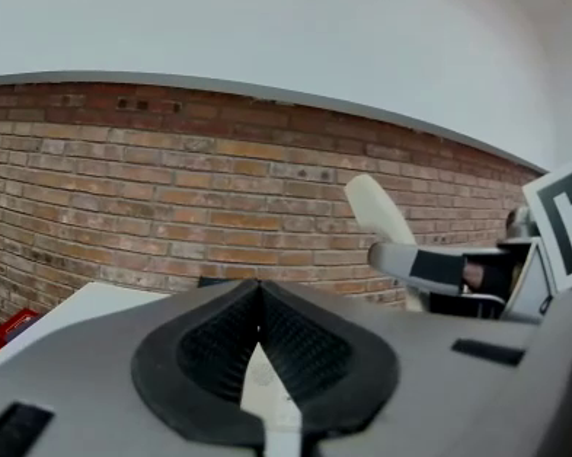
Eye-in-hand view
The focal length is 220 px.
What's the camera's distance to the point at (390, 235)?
19.0 cm

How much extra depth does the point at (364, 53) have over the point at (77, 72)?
20.4 cm

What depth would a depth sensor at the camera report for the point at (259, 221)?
73.7 cm

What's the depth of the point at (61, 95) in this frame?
45.6 cm

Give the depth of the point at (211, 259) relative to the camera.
71.9 cm

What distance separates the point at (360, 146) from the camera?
78.6 cm

